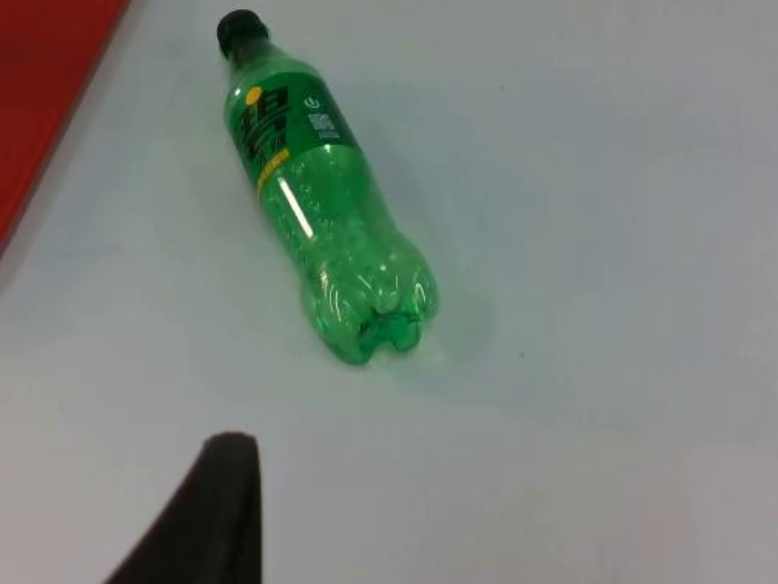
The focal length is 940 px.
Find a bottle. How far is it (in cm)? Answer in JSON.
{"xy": [368, 284], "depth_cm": 43.8}
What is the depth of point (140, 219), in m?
0.518
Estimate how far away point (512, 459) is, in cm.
42.3
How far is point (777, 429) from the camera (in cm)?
43.2
